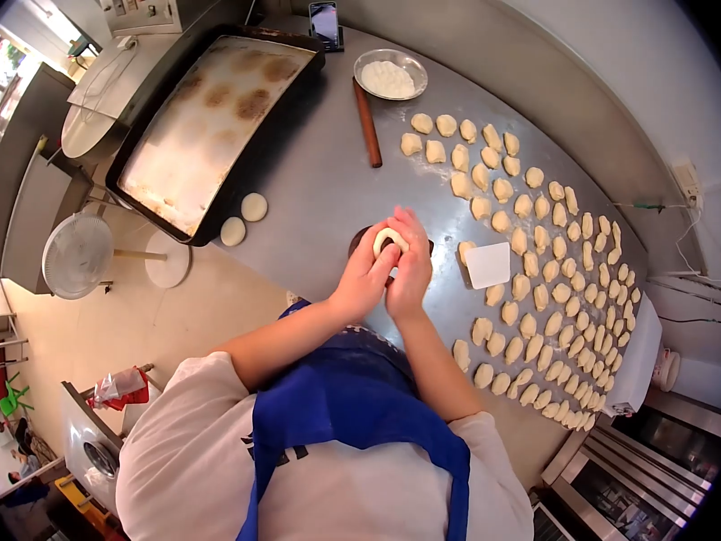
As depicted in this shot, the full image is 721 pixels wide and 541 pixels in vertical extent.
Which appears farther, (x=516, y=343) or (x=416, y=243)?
(x=516, y=343)

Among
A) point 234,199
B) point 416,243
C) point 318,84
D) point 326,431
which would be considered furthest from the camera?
point 318,84

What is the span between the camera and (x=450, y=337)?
24.65 inches

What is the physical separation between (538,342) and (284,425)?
68.2 cm

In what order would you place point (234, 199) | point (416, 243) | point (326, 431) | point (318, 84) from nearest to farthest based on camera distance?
point (326, 431) → point (416, 243) → point (234, 199) → point (318, 84)

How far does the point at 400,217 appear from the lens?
0.355m

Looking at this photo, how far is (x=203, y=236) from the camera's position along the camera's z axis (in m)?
0.527

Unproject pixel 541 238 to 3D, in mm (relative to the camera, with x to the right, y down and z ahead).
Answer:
(486, -84, 620)

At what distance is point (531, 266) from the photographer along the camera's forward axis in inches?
24.28

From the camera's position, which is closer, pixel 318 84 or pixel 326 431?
pixel 326 431

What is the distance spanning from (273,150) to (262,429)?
23.89 inches

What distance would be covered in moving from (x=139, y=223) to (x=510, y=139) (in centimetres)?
167.8

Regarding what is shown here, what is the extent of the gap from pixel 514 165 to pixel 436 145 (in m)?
0.224

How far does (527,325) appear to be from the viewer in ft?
2.000

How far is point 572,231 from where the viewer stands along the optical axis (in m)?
0.627

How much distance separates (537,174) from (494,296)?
0.366m

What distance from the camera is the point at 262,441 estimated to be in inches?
7.23

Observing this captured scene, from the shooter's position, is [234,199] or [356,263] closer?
[356,263]

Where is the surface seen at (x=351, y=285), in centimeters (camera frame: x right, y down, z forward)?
(-1.0, 1.8, 34.0)

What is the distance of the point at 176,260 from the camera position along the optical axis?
1241mm

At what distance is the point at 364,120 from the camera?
60.3 centimetres

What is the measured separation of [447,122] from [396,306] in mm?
537

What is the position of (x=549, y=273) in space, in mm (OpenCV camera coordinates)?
(514, 9, 621)
